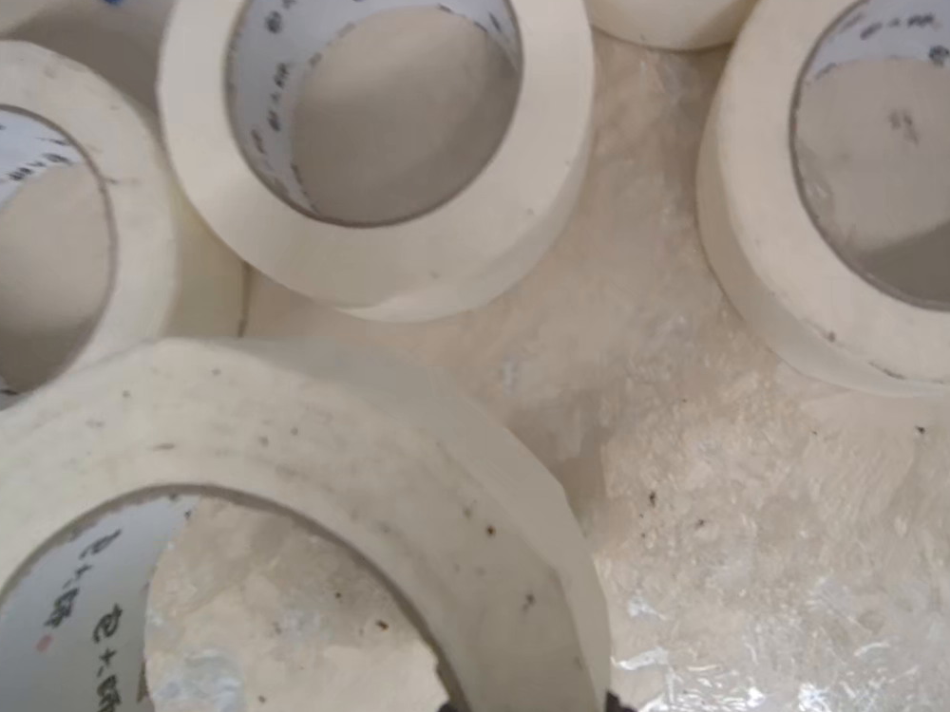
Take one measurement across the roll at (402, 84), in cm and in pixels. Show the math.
Real size ≈ 11.8 cm
Edges: (161, 55), (591, 108)
Size in the image = √((591 − 161)² + (108 − 55)²) = 433 px
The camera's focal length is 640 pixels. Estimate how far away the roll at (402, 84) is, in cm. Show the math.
Depth = focal length × real size / size in the image = 640 × 11.8 / 433 = 17.4 cm
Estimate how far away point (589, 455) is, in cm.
19.6
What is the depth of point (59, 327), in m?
0.212
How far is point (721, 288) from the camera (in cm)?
19.6
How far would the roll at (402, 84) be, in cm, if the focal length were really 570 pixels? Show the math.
Depth = focal length × real size / size in the image = 570 × 11.8 / 433 = 15.5 cm
